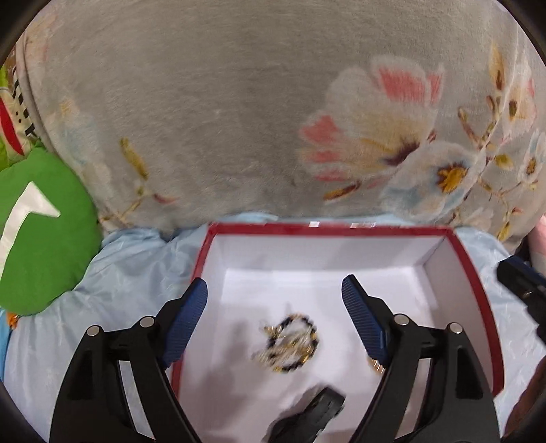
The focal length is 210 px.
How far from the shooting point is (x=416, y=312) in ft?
0.72

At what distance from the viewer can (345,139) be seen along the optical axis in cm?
21.8

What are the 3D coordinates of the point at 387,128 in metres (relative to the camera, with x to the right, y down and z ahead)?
(0.133, -0.108, 0.201)

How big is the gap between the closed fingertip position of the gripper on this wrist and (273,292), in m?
0.14

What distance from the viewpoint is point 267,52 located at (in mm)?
148

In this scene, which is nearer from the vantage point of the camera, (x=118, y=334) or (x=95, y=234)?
(x=118, y=334)

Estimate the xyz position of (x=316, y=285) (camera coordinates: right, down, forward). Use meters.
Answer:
(0.057, 0.084, 0.261)

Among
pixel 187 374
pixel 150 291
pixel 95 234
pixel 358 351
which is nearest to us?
pixel 187 374

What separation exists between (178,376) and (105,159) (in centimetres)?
28.8

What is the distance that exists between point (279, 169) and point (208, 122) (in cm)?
10.4

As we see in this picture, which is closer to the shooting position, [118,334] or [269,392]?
[118,334]

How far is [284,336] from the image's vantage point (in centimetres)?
21.0

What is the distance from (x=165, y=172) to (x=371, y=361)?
34.7 cm

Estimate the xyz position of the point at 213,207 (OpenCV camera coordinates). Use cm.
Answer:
(-8.7, -2.0, 30.1)

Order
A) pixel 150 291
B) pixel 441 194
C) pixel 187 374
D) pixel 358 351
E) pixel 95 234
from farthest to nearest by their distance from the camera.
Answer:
pixel 95 234 → pixel 441 194 → pixel 150 291 → pixel 358 351 → pixel 187 374

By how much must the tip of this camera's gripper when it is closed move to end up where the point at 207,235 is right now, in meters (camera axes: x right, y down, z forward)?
(-0.068, -0.019, 0.081)

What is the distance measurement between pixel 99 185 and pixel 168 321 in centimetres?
32.9

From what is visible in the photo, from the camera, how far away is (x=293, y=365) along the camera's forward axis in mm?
186

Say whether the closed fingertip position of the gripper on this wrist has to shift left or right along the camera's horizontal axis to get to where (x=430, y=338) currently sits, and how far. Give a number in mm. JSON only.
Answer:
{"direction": "right", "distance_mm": 64}

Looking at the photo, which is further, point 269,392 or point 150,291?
point 150,291

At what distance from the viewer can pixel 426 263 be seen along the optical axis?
10.47 inches

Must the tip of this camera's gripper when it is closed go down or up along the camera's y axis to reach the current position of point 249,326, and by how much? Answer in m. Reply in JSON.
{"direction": "down", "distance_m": 0.088}

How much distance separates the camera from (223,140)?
222mm

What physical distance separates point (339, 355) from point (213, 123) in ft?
0.96

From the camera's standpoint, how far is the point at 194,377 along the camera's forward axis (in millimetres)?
137

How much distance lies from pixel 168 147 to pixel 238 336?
0.777 feet

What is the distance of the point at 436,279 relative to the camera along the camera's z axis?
0.780 ft
